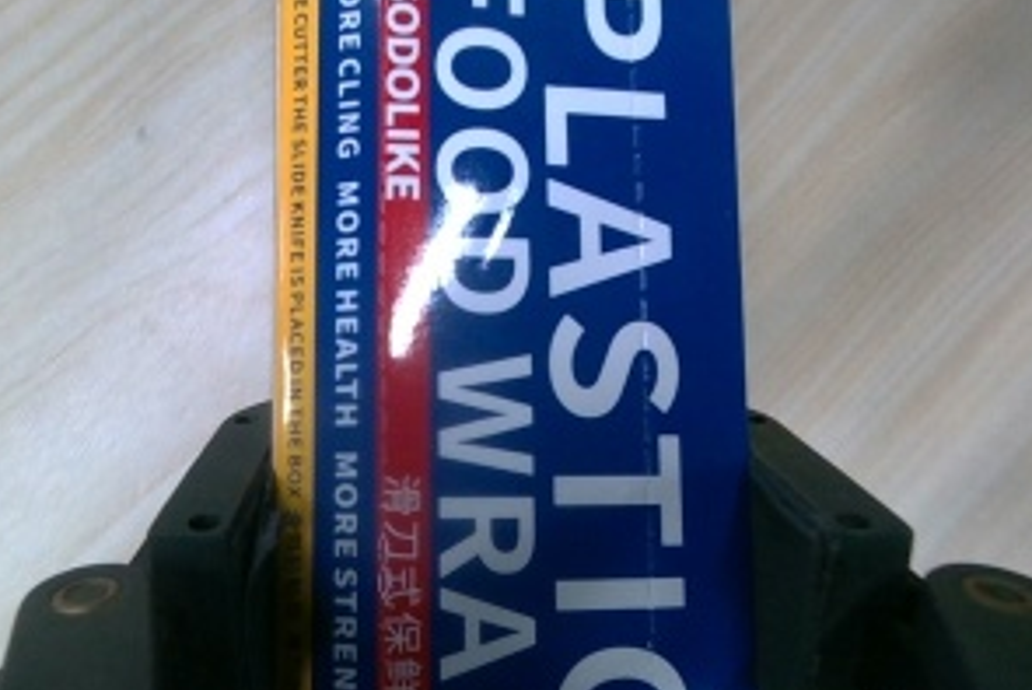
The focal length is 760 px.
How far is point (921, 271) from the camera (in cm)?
16.2
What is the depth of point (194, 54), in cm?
13.9
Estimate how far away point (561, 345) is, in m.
0.086
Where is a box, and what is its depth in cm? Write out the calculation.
Pixel: (512, 425)
Endpoints: (278, 406), (743, 406)
Size in pixels = 743 - 278 = 465 px
True size ~ 5.3 cm
Depth = focal length * true size / size in pixels = 760 * 5.3 / 465 = 8.7 cm
